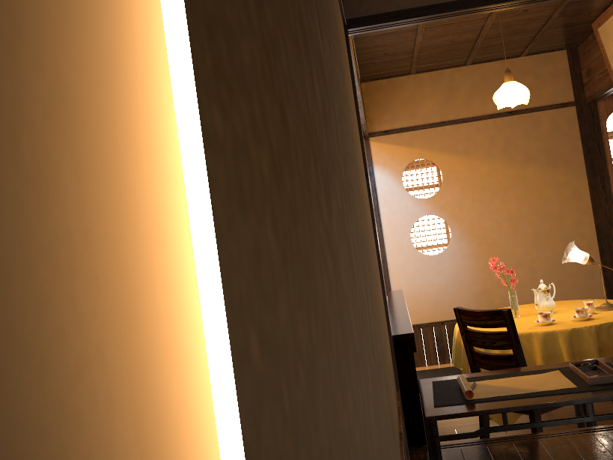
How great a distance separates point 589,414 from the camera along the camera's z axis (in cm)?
242

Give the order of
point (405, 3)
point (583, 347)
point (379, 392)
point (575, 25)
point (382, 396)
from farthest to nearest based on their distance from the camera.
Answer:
point (575, 25) > point (583, 347) > point (405, 3) > point (382, 396) > point (379, 392)

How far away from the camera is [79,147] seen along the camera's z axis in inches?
11.2

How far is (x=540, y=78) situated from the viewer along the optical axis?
6.76m

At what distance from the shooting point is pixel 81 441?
25cm

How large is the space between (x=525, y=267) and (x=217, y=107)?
693cm

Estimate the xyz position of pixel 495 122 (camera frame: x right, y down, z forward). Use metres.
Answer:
(1.97, -1.12, 6.81)

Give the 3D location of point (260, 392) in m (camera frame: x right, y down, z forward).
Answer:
(-0.02, 0.07, 0.27)

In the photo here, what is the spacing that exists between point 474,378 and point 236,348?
112 inches

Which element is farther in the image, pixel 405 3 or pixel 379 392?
pixel 405 3

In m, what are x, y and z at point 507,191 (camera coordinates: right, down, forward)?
(2.07, -0.40, 6.80)

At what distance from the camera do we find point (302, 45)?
0.71m

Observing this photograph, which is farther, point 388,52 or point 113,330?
point 388,52

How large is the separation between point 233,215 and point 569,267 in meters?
7.02

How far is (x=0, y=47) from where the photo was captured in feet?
0.75

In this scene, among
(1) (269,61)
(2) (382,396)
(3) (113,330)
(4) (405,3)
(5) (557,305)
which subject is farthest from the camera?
(5) (557,305)

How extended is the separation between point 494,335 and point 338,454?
11.1 feet

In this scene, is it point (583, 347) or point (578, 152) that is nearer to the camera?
point (583, 347)

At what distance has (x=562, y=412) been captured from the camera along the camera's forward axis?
4767 mm

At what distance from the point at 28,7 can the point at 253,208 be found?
4.9 inches

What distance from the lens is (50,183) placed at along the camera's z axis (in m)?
0.25

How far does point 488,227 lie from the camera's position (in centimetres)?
683

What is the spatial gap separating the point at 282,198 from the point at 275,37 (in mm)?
143
